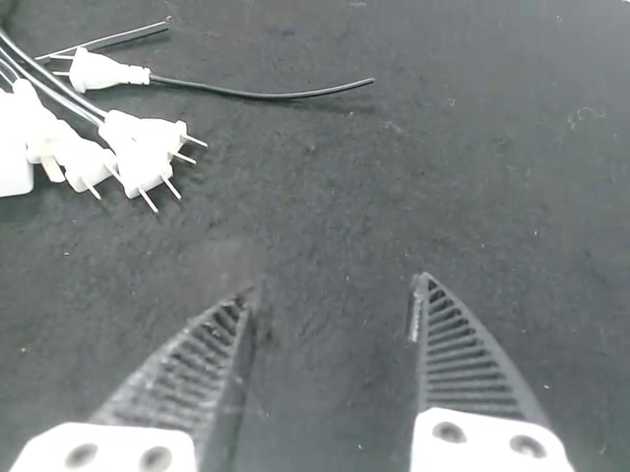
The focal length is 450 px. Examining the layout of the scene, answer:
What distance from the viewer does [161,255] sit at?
0.21m

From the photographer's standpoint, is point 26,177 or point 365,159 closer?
point 26,177

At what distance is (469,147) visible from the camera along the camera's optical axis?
26.0 centimetres

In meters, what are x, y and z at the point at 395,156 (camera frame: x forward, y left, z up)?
(0.251, -0.048, 0.041)

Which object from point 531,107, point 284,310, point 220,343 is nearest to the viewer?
point 220,343

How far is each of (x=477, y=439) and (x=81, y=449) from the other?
0.07 meters

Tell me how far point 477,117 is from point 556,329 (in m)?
0.13

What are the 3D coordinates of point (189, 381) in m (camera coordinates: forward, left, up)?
(0.093, 0.025, -0.031)

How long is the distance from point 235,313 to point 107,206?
0.427ft

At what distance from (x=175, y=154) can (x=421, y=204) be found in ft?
0.43

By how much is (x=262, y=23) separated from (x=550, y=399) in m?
0.26

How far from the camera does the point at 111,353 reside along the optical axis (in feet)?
0.61

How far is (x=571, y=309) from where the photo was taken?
0.720 ft

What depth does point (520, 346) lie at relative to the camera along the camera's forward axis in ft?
0.68

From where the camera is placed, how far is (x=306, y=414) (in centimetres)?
18.3

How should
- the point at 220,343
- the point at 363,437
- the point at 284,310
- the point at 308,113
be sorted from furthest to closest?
1. the point at 308,113
2. the point at 284,310
3. the point at 363,437
4. the point at 220,343

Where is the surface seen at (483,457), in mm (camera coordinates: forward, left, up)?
(73, -28, -37)

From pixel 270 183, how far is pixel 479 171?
11.9 centimetres

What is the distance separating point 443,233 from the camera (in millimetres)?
231

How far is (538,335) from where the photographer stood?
21.1cm

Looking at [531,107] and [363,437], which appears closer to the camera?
[363,437]

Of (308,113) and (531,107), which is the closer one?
(308,113)

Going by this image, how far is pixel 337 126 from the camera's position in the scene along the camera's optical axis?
0.840ft
